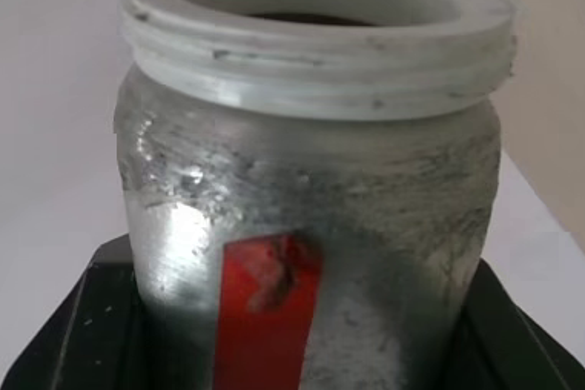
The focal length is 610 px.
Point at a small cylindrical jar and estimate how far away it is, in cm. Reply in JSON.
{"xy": [309, 123], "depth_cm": 5.5}
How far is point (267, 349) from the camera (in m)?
0.063
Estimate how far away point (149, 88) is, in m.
0.062
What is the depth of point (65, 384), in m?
0.060
